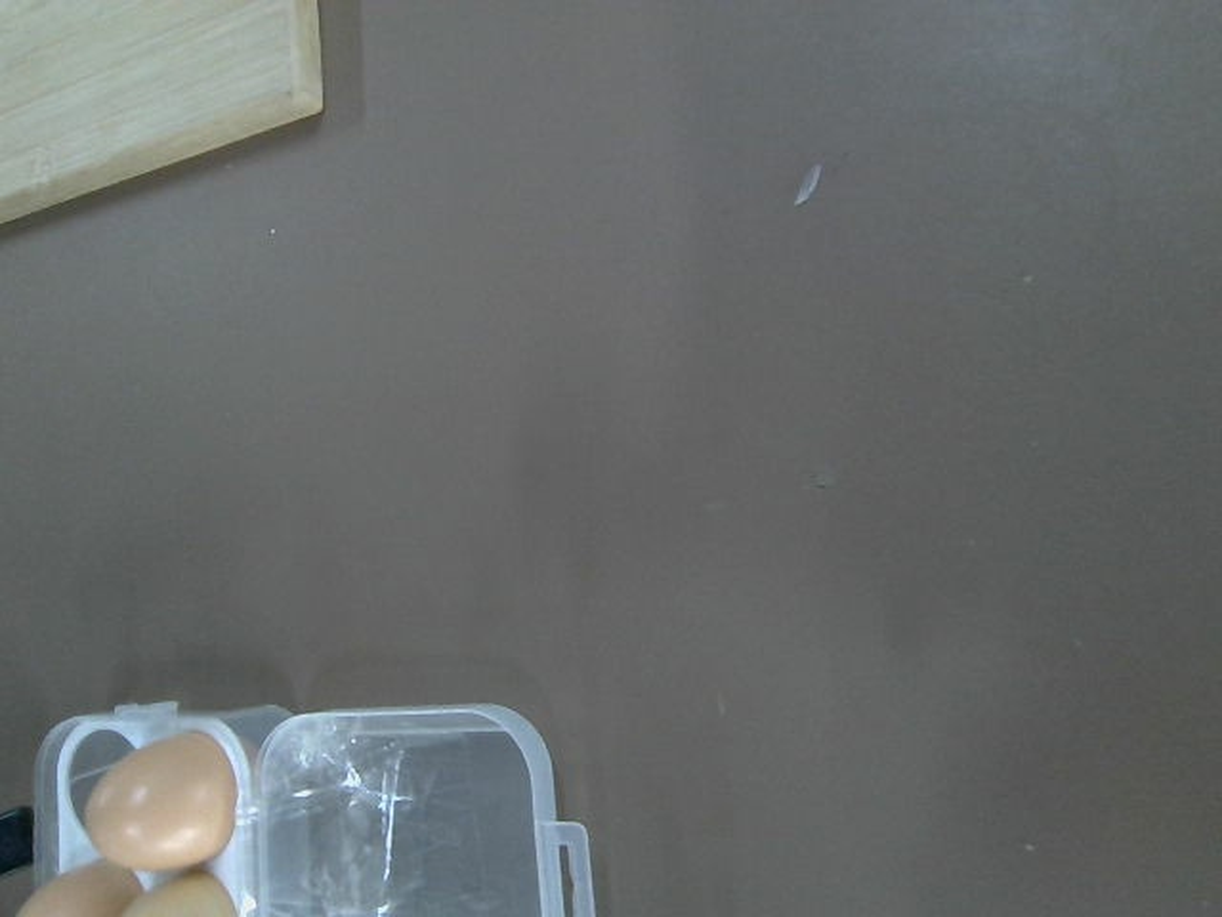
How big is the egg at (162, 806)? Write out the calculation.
Physical size ≈ 4.2 cm
Opposite edges: (142, 747), (183, 868)
Size in the image = √((183 − 142)² + (868 − 747)²) = 128 px
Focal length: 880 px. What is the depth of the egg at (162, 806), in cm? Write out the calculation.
Distance = focal length × physical size / size in the image = 880 × 4.2 / 128 = 28.9 cm
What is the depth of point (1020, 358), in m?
0.250
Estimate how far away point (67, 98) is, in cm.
38.8
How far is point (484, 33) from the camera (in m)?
0.326
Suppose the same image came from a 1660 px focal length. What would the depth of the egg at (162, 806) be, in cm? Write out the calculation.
Distance = focal length × physical size / size in the image = 1660 × 4.2 / 128 = 54.5 cm
